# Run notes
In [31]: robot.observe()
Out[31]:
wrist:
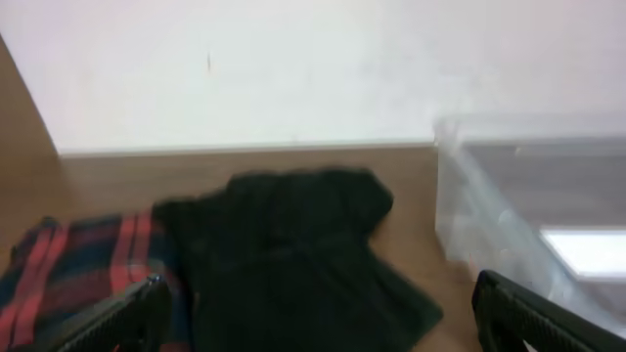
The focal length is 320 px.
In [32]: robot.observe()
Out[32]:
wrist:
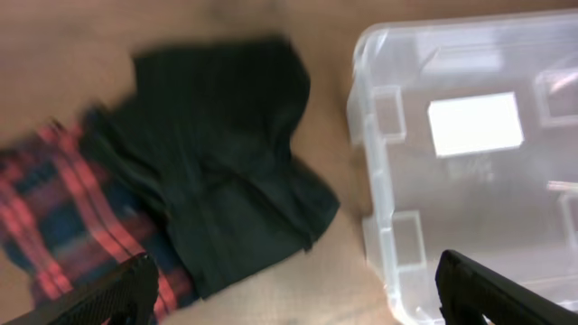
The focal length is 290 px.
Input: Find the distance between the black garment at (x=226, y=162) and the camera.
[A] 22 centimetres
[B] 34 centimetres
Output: [B] 34 centimetres
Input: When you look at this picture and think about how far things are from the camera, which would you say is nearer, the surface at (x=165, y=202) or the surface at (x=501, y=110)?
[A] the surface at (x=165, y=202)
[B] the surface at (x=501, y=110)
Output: [A] the surface at (x=165, y=202)
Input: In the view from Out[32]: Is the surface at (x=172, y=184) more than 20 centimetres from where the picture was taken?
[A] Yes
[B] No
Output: [A] Yes
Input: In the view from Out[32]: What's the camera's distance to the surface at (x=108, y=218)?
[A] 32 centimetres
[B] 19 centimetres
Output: [A] 32 centimetres
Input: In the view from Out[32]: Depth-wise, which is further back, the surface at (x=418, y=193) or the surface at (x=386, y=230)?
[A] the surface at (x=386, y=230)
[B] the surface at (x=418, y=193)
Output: [B] the surface at (x=418, y=193)
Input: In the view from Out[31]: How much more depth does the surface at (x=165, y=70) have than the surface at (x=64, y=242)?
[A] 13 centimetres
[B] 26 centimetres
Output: [B] 26 centimetres
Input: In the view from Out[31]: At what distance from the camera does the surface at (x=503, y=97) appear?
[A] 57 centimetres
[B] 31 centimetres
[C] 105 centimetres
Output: [A] 57 centimetres
